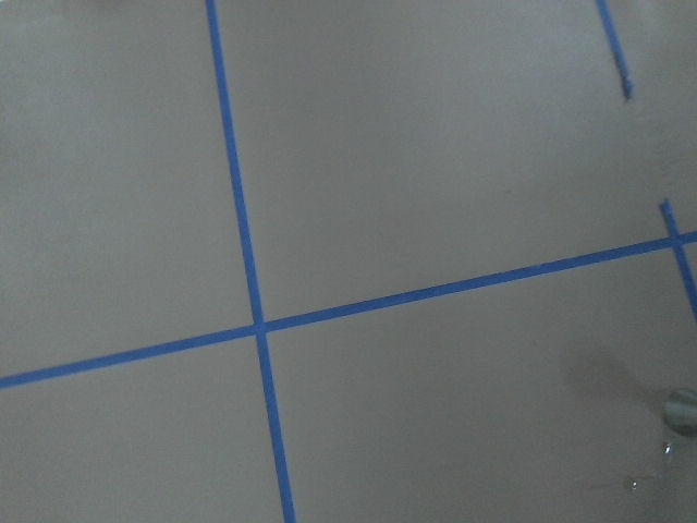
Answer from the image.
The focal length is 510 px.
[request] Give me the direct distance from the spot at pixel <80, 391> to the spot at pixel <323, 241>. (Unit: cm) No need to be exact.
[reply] 26 cm.
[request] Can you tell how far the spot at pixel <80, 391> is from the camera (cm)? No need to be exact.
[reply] 47 cm.
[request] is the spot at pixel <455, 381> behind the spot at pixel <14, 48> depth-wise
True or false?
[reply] False.
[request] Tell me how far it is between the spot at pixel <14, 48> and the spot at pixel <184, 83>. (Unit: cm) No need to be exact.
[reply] 19 cm.
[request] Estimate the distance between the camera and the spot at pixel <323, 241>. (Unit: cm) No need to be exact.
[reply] 49 cm.
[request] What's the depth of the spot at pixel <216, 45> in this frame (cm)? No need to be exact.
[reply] 53 cm.
